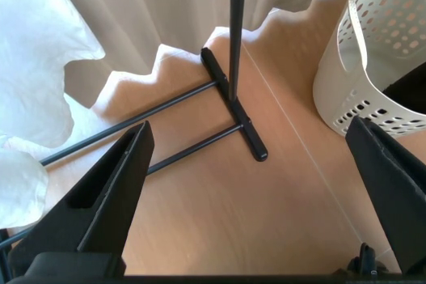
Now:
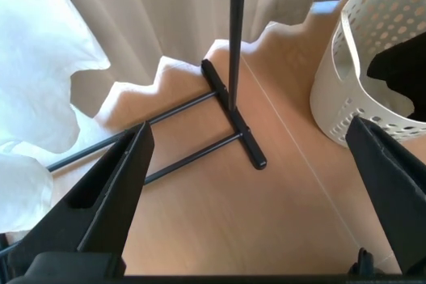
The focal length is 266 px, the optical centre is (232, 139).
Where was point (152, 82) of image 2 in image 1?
[150, 72]
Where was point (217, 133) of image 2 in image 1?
[218, 124]
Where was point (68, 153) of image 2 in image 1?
[63, 146]
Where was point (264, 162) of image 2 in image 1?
[265, 154]
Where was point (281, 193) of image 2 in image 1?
[282, 186]
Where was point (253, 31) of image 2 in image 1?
[255, 19]
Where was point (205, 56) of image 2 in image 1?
[205, 44]
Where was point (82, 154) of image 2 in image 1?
[79, 146]
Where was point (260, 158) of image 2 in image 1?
[261, 150]
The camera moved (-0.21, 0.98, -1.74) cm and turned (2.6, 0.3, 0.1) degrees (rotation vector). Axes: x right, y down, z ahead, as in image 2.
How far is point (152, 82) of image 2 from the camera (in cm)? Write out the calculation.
Same point in image 1: (150, 72)
Lens distortion: small
Without the rotation = (150, 72) rotated by (-2.6, -0.3, -0.1) degrees = (149, 85)
Parallax in x = 149 - 152 = -3 px, too small to triangulate
Depth by eye ≈ 83.6 cm
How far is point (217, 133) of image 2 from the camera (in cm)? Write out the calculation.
Same point in image 1: (218, 124)
Lens distortion: small
Without the rotation = (218, 124) rotated by (-2.6, -0.3, -0.1) degrees = (217, 136)
Parallax in y = 136 - 133 = 3 px, too small to triangulate
Depth by eye ≈ 83.5 cm
